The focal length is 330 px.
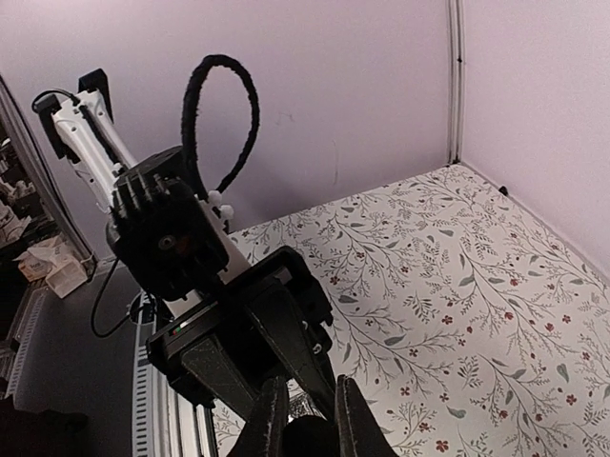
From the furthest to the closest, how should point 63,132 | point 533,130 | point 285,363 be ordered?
point 533,130 > point 63,132 > point 285,363

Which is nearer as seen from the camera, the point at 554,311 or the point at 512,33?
the point at 554,311

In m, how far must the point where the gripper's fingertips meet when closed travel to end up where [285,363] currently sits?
0.04

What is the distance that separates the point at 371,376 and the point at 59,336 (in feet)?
2.12

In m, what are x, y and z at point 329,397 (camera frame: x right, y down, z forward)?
(0.009, 0.068, 0.117)

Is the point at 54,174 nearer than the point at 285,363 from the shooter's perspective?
No

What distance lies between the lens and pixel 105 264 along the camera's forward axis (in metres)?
0.71

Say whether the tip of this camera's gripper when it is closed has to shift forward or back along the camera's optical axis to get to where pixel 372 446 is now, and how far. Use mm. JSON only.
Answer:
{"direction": "back", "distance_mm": 36}

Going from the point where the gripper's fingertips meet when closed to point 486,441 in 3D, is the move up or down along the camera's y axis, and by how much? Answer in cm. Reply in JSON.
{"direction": "down", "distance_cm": 21.5}

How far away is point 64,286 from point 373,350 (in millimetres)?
718

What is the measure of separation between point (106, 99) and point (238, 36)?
34.8 centimetres

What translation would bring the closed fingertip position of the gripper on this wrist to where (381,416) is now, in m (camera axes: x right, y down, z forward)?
(0.096, 0.193, 0.270)

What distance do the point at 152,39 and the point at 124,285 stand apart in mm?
524

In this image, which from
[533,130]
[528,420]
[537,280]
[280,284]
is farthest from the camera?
[533,130]

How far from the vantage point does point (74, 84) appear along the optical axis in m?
0.49

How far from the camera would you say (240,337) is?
0.15 metres

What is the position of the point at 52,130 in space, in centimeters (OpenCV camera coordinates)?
(-29.5, -11.2, 28.7)

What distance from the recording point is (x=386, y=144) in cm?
78.4

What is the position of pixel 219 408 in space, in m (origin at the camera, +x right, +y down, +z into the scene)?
(-0.124, 0.260, 0.404)

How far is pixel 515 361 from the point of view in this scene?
37.3 centimetres

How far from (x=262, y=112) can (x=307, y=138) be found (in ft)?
0.40

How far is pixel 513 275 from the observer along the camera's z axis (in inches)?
19.25

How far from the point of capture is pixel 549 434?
0.28 metres

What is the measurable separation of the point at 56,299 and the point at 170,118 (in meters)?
0.54

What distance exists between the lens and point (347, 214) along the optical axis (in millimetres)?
707

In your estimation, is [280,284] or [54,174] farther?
[54,174]

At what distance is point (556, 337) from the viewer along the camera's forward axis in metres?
0.38
